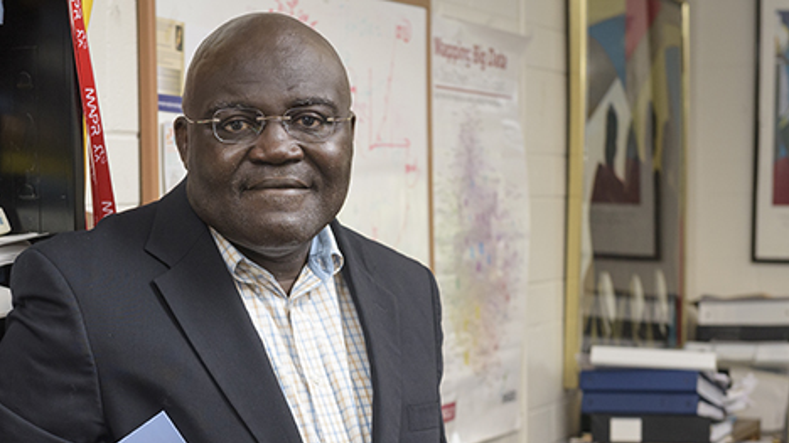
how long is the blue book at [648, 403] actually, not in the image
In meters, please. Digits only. 0.29
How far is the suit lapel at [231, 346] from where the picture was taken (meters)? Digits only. 1.74
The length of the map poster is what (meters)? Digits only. 0.79
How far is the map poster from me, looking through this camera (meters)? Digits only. 3.11
